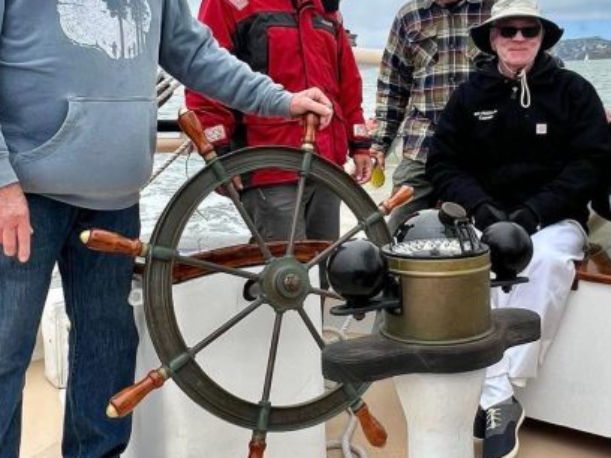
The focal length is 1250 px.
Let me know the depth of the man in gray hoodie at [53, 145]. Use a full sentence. Measured from the camera, the man in gray hoodie at [53, 145] is 2.78 meters away.
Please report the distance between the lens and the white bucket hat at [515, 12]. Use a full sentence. The camera is separated from the white bucket hat at [515, 12] by 3.74 meters.
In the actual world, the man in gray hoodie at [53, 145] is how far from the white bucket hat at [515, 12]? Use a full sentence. Measured point to point, the man in gray hoodie at [53, 145] and the white bucket hat at [515, 12] are 1.54 meters apart.
